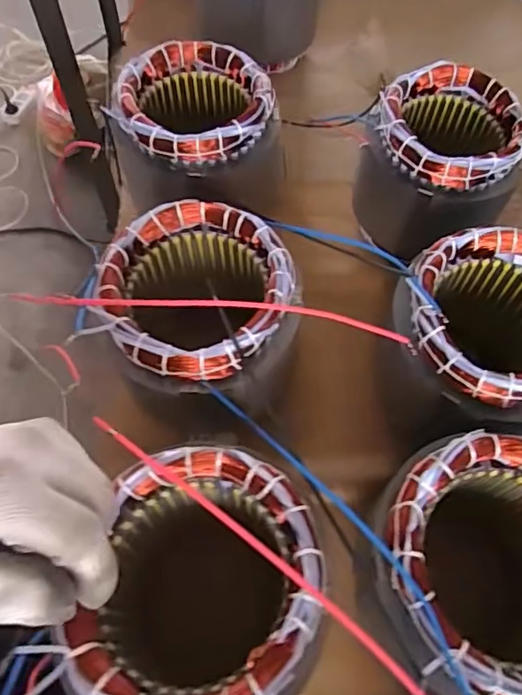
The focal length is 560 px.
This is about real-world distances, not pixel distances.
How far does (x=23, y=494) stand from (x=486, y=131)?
508 millimetres

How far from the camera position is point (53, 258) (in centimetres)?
157.5

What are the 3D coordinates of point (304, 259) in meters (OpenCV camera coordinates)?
(0.049, -0.099, 0.603)

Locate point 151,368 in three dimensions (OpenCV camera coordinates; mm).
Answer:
(-72, 11, 388)

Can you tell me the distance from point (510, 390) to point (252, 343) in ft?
0.578

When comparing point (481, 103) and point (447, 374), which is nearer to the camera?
point (447, 374)

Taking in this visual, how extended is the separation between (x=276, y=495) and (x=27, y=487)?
5.58 inches

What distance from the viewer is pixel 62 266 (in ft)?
5.123

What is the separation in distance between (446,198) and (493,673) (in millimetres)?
352

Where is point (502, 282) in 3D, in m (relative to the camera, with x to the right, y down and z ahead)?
(0.204, -0.055, 0.449)

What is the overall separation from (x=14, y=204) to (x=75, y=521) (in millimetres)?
1591

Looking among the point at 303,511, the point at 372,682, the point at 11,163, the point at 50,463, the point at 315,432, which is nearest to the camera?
the point at 50,463

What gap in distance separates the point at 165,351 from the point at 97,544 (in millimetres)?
153

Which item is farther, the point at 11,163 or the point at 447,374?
the point at 11,163

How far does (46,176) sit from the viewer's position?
5.665 feet

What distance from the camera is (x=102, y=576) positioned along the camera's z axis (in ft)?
0.831

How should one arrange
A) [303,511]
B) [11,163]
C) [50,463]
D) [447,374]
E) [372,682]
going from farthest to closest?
[11,163] → [372,682] → [447,374] → [303,511] → [50,463]

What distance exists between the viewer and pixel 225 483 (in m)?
0.369

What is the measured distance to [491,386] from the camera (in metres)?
0.369

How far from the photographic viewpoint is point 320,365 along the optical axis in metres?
0.507

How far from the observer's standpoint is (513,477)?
0.366m

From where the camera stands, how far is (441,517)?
1.512ft
